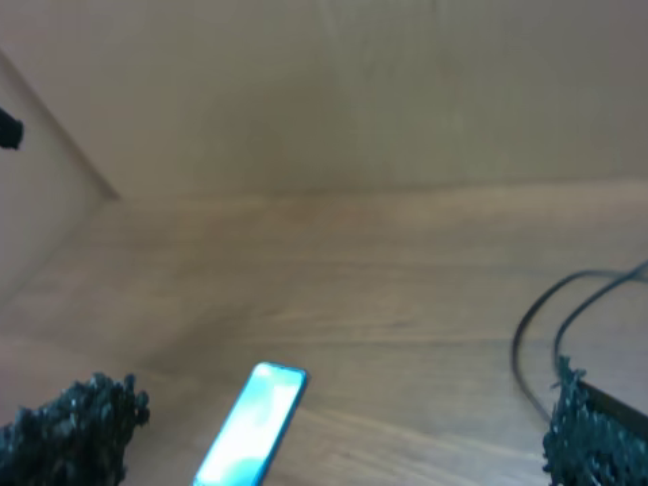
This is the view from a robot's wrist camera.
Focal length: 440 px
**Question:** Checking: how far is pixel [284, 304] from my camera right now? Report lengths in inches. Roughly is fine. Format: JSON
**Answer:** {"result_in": 24}

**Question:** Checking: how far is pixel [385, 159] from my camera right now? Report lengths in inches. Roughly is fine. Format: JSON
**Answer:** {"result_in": 27}

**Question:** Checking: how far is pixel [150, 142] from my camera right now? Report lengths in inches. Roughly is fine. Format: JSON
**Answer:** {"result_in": 34}

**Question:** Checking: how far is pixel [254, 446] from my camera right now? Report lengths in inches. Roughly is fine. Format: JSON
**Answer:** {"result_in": 19}

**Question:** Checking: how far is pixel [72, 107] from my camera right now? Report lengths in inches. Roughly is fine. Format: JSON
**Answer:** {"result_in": 35}

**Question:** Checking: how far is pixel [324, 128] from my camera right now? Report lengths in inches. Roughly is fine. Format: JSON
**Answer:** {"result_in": 27}

